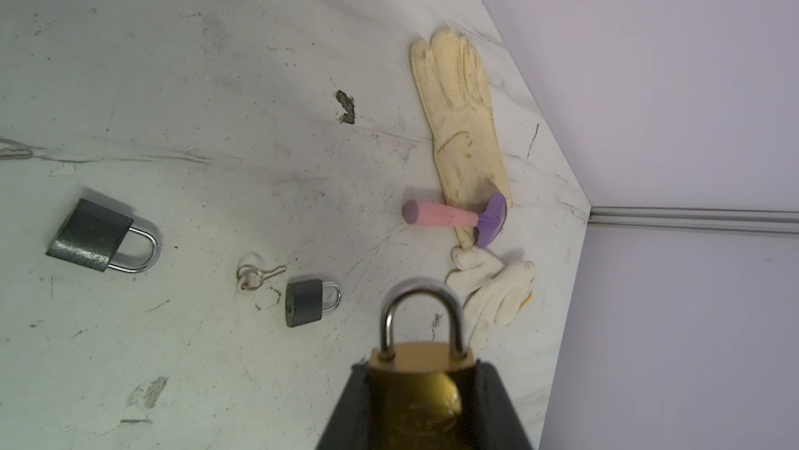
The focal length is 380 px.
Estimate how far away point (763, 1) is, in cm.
42.7
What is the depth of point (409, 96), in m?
0.430
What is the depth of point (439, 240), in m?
0.459
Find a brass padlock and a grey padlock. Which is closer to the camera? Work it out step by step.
Brass padlock: at (421, 373), depth ≈ 8.5 cm
Grey padlock: at (89, 238), depth ≈ 21.8 cm
Comparison: 8.5 < 21.8
Closer: brass padlock
